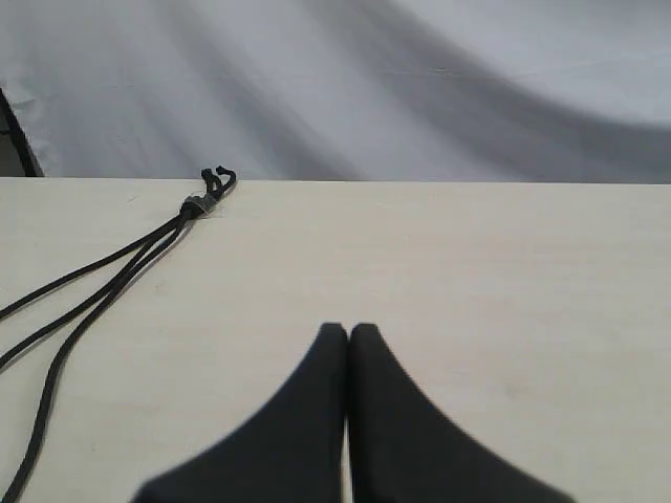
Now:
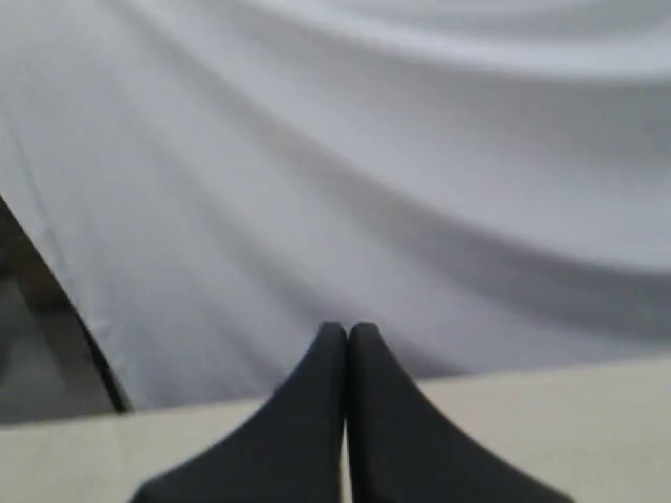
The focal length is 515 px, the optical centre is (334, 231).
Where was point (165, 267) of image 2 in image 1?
[95, 42]
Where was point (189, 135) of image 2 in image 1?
out of view
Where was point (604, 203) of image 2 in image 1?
[567, 41]
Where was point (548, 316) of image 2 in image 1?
[484, 155]
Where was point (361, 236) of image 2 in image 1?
[316, 40]
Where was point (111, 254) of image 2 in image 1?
[34, 16]
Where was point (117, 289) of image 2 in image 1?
[40, 61]
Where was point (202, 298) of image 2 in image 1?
[135, 85]
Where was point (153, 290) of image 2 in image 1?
[81, 68]
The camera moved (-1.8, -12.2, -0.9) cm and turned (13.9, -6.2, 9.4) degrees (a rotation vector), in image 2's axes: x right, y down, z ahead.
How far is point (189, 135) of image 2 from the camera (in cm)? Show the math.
In image 1: out of view, so can't triangulate
Estimated depth ≈ 104.8 cm
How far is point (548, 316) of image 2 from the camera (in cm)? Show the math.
In image 1: (484, 155)
Lens distortion: small
Corrected for the turn = (484, 155) rotated by (-13.9, 6.2, -9.4) degrees = (540, 251)
Disparity in y = 251 − 316 = -65 px
Pixels from centre = 251 − 231 = 20 px
Depth = (focal length × move down − pixels from centre × move ahead) / disparity = (515 × (-12.2) − 20 × (-0.9)) / (-65) = (-6283 − (-18)) / (-65) = -6265 / (-65) = 96.4 cm
